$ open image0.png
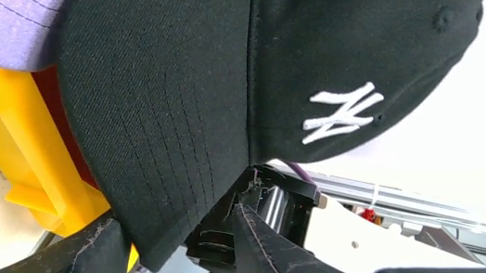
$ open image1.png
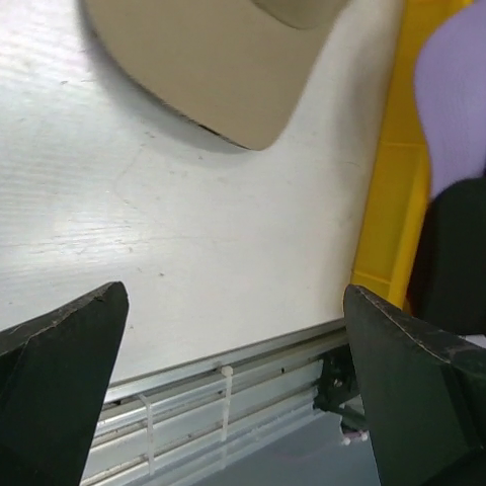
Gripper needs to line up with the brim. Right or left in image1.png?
right

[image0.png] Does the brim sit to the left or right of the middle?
left

